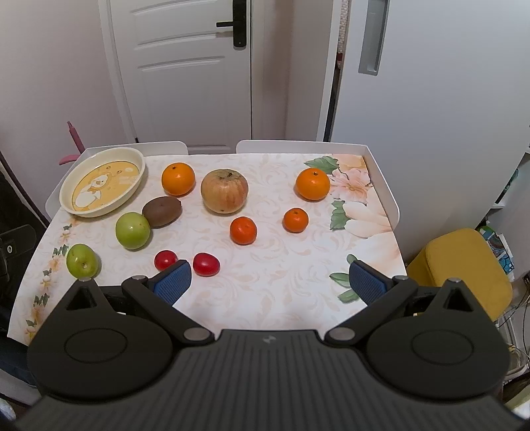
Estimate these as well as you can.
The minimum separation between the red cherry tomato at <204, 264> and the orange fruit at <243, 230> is 4.2 centimeters.
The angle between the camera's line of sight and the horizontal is 49 degrees.
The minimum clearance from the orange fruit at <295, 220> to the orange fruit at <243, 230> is 4.4 centimeters.
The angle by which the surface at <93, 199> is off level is 3 degrees.
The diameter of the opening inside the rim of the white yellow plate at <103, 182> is 19.2 centimeters.
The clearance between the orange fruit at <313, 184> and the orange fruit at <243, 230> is 10.5 centimeters.
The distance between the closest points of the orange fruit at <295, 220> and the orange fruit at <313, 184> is 4.8 centimeters.
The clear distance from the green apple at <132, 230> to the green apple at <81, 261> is 4.3 centimeters.
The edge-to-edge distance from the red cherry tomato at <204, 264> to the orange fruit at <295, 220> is 11.1 centimeters.
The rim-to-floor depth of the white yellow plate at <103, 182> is 2.9 centimeters.
